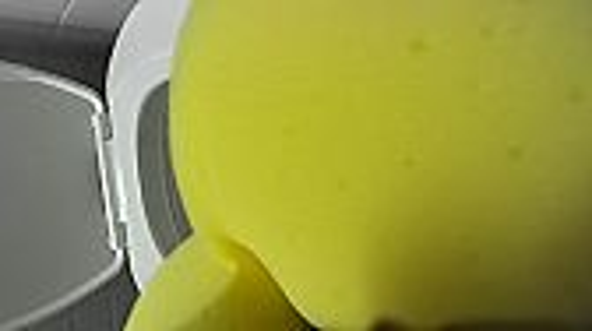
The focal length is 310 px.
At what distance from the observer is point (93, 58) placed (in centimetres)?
67.4

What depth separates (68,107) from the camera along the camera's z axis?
0.446m

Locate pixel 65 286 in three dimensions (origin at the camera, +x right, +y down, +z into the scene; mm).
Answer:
(-318, 170, 436)

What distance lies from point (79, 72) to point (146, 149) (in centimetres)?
40.5

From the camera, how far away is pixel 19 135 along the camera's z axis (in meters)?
0.420

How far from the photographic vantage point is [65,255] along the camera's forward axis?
440mm

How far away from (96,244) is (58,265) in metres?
0.053

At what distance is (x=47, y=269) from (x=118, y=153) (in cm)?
18.8

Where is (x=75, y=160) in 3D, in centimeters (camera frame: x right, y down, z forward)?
(-31.2, -1.2, 45.0)

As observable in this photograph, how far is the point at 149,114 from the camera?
16.29 inches

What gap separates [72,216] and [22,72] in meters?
0.210

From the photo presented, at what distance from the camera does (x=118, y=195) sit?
0.460m

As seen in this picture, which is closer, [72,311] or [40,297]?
[40,297]

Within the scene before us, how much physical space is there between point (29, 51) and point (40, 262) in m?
0.451

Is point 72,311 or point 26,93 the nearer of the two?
point 26,93

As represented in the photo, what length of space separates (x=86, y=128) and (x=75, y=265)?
0.202 metres

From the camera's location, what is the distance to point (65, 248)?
1.446ft

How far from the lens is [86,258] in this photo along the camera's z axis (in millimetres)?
452

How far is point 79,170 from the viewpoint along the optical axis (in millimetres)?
453

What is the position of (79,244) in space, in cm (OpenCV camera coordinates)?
(-30.6, 11.2, 44.9)

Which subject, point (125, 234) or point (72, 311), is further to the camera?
point (72, 311)
